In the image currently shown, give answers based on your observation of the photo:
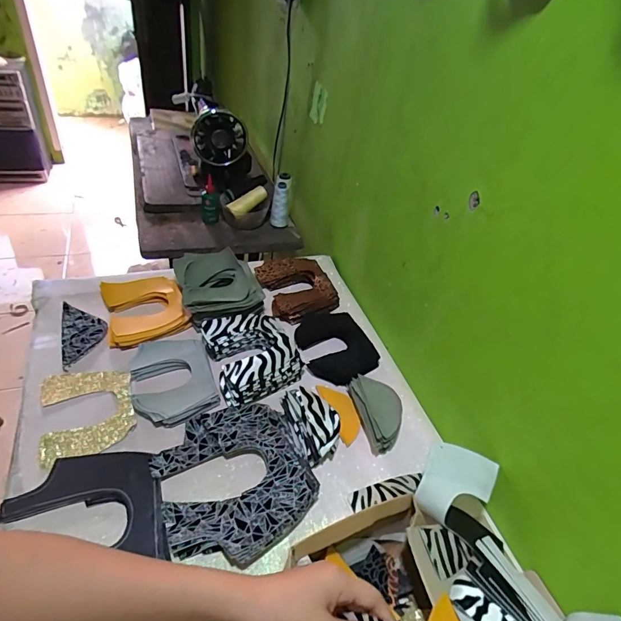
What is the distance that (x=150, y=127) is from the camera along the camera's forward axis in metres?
1.35

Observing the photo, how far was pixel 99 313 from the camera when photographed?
746 millimetres

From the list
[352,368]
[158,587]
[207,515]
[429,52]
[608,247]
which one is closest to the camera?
[158,587]

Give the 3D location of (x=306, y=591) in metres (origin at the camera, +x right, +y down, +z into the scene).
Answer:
(-0.003, 0.219, 0.319)

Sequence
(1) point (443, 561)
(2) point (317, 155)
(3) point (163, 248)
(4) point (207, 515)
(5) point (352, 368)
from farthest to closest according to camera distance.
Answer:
(2) point (317, 155) > (3) point (163, 248) > (5) point (352, 368) > (4) point (207, 515) > (1) point (443, 561)

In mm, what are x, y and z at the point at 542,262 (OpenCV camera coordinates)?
(257, -53, 452)

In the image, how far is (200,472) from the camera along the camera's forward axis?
1.846 ft

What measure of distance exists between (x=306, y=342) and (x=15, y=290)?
5.201ft

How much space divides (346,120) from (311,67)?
9.31 inches

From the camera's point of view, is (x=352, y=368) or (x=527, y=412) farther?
(x=352, y=368)

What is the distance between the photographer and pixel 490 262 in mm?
519

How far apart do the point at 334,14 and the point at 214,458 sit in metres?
0.85

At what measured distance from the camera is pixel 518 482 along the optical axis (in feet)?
1.71

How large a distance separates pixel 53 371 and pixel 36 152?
218.9cm

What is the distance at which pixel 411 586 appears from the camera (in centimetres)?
47.1

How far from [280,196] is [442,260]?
0.52 m

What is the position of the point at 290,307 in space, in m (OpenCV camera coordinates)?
(-0.040, -0.006, 0.805)

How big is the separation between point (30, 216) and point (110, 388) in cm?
187.8

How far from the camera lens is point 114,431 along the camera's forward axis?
59.0cm

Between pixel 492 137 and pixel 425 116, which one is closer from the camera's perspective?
pixel 492 137

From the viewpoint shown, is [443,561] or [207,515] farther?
[207,515]

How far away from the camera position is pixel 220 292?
762 millimetres

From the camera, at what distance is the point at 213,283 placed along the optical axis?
80.1 cm
